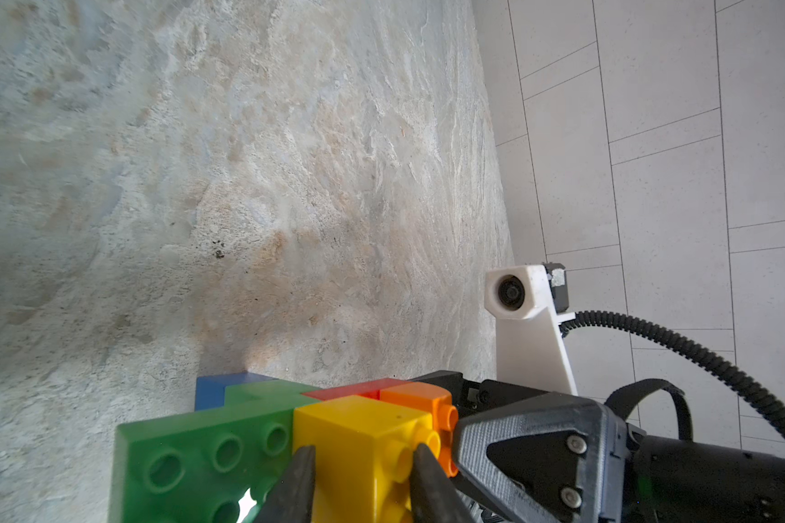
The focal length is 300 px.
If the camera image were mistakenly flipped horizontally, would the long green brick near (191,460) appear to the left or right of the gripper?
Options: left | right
right
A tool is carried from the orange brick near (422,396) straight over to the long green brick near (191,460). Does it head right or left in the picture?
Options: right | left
left
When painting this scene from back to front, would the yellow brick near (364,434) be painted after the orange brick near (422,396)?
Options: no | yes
yes
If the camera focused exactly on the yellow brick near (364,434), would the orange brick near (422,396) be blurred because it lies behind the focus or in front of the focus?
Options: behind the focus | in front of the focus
behind the focus
